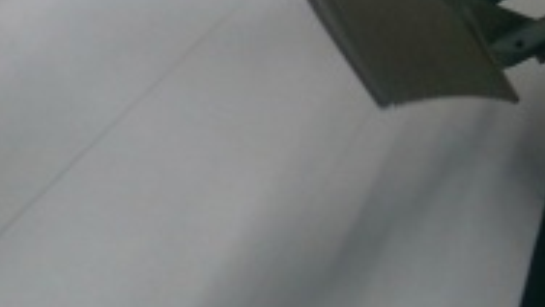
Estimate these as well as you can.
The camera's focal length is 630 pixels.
Q1. pixel column 247, row 65 further than 6 inches from cam
A1. Yes

Q2. Please tell me the depth of pixel column 447, row 76 as seen from the camera.
A2. 6.9 inches

Q3. Which object has the greater depth, pixel column 126, row 296 or pixel column 517, row 157?
A3. Pixel column 517, row 157

Q4. What's the as-the-crow-flies distance from pixel column 247, row 65 to pixel column 352, row 218?
A4. 3.6 inches

Q5. Quick one: depth of pixel column 352, row 218?
A5. 12.0 inches

Q6. Checking: how far is pixel column 131, row 105 from my camera right now?
A6. 11.1 inches

Q7. Give the depth of pixel column 244, row 291 relative to the camera.
A7. 10.4 inches

